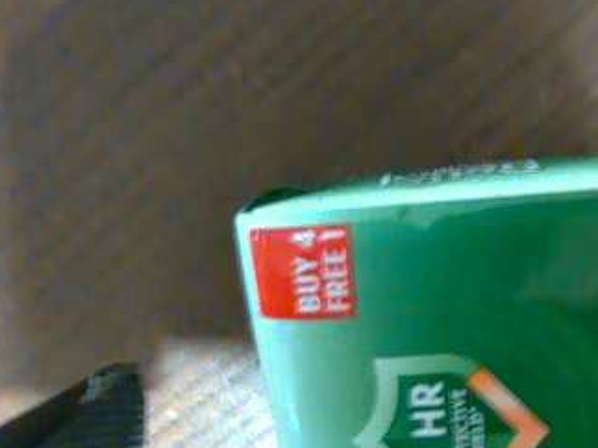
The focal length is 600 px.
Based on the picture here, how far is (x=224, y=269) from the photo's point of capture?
0.339 ft

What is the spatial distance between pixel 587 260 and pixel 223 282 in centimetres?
6.1

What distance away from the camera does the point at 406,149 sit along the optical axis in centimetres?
9.3

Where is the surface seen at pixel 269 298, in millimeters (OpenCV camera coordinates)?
(-3, 9, 72)

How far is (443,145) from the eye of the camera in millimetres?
92

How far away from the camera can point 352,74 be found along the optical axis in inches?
3.62

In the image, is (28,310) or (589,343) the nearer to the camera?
(589,343)

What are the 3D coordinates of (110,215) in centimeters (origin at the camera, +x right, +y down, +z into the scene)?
(-3.1, -0.2, 10.4)

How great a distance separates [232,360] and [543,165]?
0.201 feet

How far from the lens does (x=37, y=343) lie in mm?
112

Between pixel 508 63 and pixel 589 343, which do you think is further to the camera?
pixel 508 63

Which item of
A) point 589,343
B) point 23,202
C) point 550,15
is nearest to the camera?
point 589,343

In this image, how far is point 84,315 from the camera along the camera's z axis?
0.359 feet

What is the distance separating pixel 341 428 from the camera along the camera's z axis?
0.238 feet

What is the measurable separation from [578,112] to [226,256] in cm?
6.1

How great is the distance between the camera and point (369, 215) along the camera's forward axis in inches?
2.61

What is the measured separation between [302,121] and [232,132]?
0.01m

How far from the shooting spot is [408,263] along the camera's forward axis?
6.7 centimetres

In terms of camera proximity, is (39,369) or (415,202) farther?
(39,369)

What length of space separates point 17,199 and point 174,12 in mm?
41

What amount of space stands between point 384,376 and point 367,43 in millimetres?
50

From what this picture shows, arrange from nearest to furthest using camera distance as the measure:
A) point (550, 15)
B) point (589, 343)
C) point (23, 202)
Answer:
point (589, 343), point (550, 15), point (23, 202)

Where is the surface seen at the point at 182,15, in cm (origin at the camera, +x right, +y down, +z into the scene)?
(-1.8, -3.2, 9.4)
